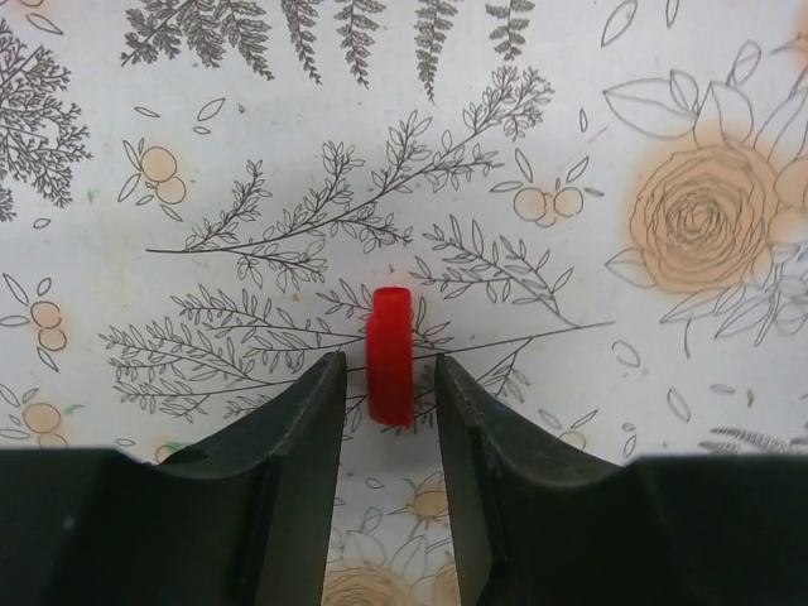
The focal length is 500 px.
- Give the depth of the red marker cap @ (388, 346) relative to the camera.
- 140 mm.
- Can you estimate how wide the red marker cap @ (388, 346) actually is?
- 13 mm.
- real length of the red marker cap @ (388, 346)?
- 42 mm.
